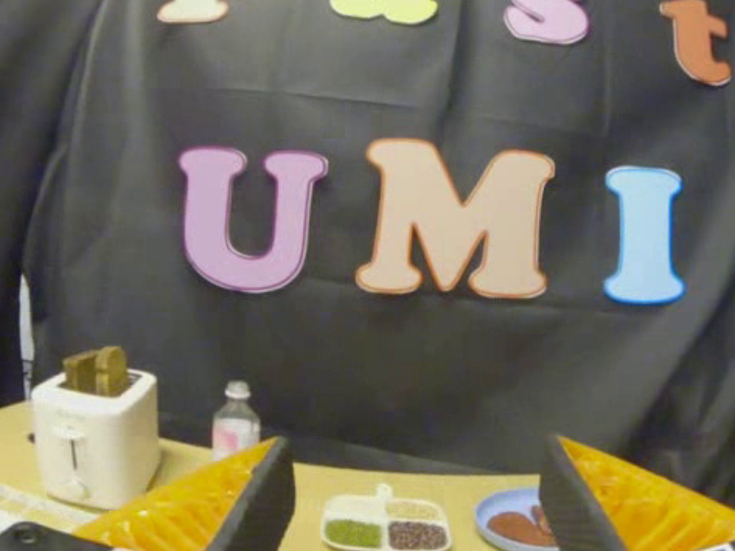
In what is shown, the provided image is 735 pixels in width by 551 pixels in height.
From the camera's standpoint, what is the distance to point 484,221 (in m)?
0.976

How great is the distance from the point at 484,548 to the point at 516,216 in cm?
70.3

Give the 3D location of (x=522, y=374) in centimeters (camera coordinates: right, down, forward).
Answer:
(30.8, 23.4, 97.2)

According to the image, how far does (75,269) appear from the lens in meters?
0.970

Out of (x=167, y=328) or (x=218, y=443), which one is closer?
(x=218, y=443)

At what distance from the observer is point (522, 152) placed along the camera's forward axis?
970 millimetres

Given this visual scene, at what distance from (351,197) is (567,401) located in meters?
0.642

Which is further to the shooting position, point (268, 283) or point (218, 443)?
point (268, 283)

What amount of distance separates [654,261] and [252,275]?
2.730 ft

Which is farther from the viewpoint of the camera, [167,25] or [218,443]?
[167,25]

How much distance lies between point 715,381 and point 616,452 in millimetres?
294

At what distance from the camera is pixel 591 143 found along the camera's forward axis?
0.969m

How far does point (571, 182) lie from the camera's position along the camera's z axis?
972mm

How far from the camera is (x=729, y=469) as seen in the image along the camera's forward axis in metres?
0.879

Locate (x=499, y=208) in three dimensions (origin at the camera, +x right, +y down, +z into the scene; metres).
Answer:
(0.261, -0.151, 0.975)

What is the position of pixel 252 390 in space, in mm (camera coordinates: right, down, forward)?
(-239, 270, 1002)

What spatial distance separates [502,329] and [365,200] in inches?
15.60

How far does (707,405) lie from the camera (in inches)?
35.74

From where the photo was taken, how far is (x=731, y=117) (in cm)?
94.8

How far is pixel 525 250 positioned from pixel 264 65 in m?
0.702

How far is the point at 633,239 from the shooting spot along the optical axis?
953mm
